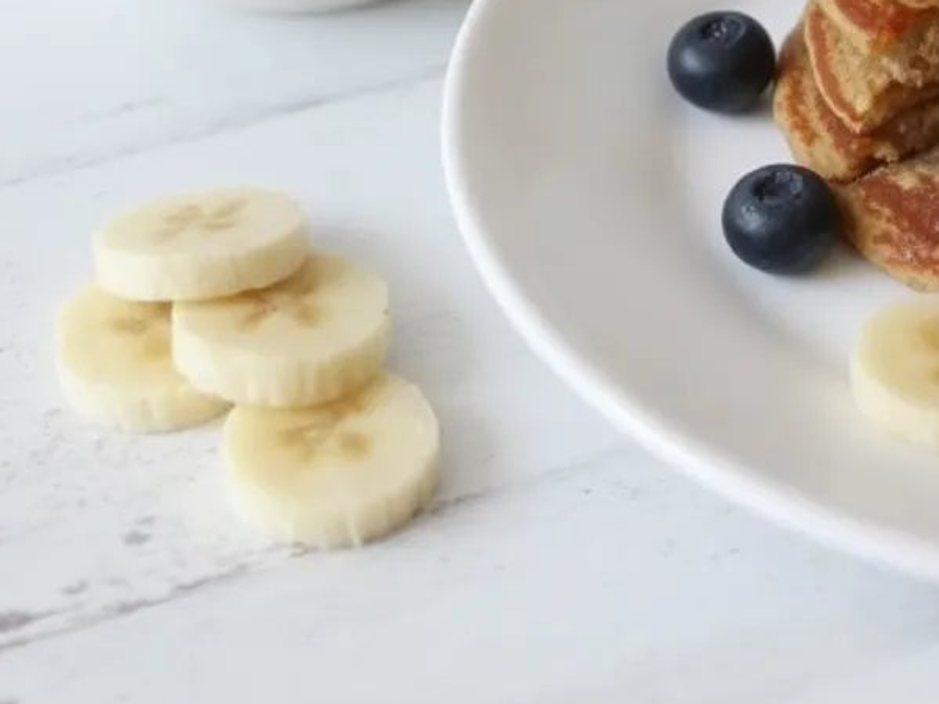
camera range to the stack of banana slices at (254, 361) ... 14.6 in
